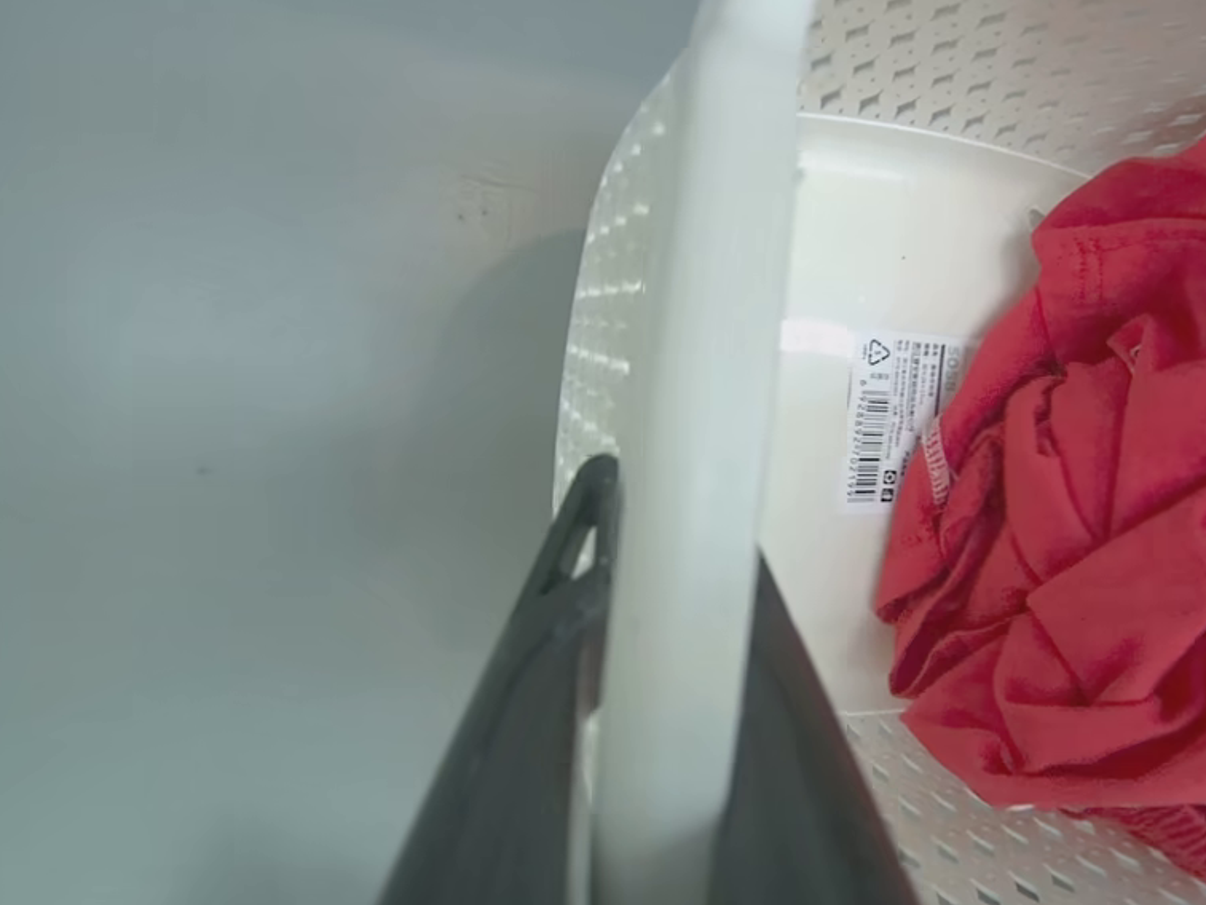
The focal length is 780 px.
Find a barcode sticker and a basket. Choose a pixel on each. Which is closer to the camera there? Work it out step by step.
Barcode sticker: at (908, 367), depth ≈ 24.2 cm
Basket: at (1036, 8), depth ≈ 17.1 cm
Depths: 17.1 < 24.2
Closer: basket
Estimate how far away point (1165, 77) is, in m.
0.199
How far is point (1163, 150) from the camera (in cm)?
22.9
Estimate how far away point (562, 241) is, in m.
0.222
